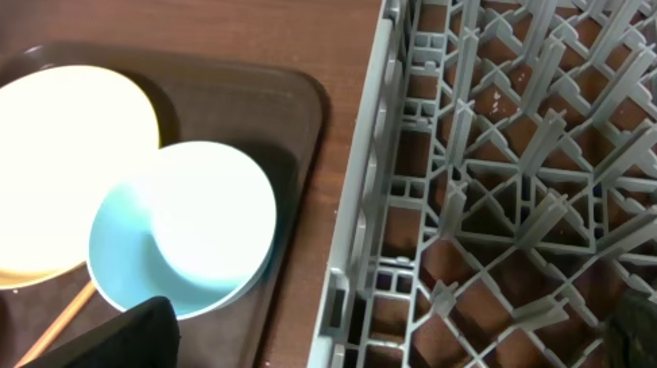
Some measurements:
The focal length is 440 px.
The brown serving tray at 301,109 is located 29.2 cm from the end effector's fingertips.
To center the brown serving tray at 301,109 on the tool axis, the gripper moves 7.1 cm left and 3.2 cm down.
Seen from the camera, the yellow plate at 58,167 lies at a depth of 35.4 cm.
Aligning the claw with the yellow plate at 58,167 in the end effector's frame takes 26.7 cm left and 7.2 cm down.
